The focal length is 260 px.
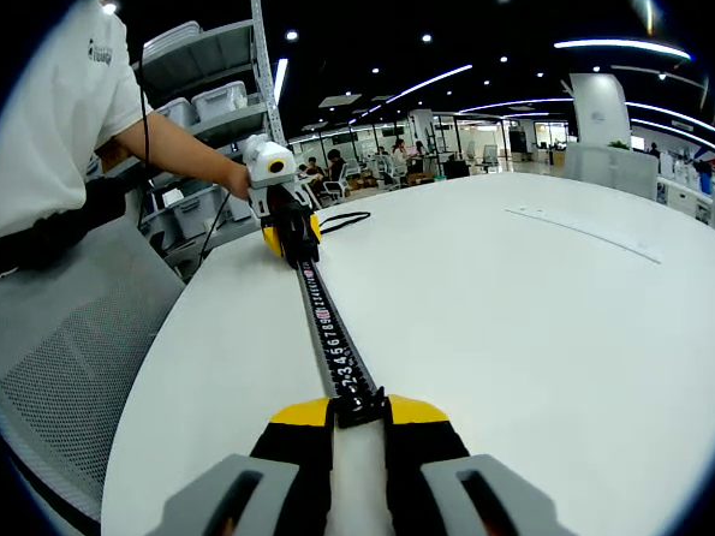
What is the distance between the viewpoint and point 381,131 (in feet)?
18.122

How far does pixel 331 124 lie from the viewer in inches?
213.27

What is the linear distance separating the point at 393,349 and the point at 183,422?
0.523 feet

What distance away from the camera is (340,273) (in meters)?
0.289

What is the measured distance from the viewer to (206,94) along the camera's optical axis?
0.920 meters

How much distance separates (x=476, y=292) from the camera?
0.197 m

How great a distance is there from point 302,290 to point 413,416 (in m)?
0.199

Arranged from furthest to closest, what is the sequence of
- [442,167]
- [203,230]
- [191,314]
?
[442,167] → [203,230] → [191,314]

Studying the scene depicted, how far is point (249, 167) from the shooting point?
0.361 metres

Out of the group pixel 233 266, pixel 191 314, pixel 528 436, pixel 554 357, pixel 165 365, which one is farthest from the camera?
pixel 233 266

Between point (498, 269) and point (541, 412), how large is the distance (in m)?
0.160

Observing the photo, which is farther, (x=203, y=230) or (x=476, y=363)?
(x=203, y=230)

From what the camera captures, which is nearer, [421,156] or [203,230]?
[203,230]

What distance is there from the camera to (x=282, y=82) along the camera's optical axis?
301.6cm

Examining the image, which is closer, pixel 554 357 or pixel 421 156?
pixel 554 357

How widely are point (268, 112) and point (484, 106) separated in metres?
6.601

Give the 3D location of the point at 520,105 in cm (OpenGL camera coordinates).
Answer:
(421.4, 431.9, -457.2)

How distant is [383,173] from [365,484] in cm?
542.8

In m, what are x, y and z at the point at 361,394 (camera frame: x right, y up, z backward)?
(0.002, -0.061, -0.112)

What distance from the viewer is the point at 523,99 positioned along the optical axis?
435.2 centimetres

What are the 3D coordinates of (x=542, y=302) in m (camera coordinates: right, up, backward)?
(0.147, -0.026, -0.162)

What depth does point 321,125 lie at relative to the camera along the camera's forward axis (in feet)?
17.631

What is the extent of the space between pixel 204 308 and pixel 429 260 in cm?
28.2
